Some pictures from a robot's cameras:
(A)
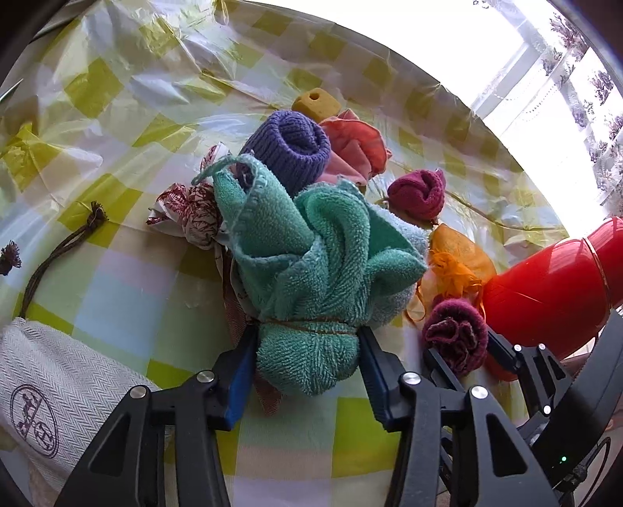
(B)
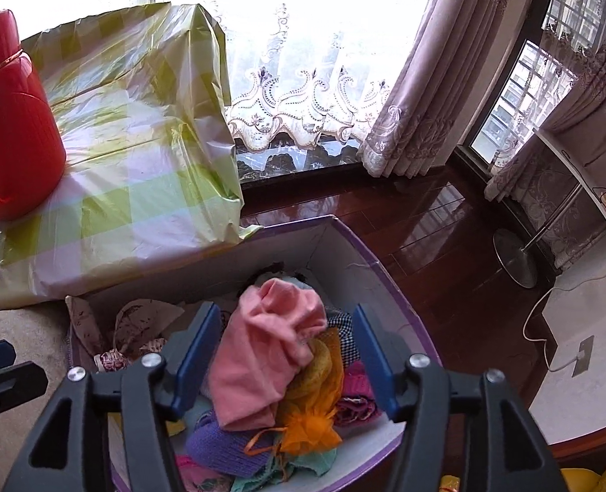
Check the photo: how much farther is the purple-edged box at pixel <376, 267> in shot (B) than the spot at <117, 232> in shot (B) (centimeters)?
8.9 cm
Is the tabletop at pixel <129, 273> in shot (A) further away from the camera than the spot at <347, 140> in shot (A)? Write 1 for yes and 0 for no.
0
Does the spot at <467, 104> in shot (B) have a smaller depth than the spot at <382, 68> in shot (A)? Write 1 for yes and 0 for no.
0
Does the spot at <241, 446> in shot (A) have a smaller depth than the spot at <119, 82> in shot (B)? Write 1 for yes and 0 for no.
1
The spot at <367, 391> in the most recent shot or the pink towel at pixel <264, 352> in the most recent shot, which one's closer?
The pink towel at pixel <264, 352> in the most recent shot
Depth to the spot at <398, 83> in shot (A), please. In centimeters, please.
34.0 cm
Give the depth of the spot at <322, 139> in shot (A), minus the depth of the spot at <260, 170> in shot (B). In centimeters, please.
-98.5 cm
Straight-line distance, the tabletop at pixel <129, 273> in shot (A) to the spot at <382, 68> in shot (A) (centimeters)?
50.3 cm
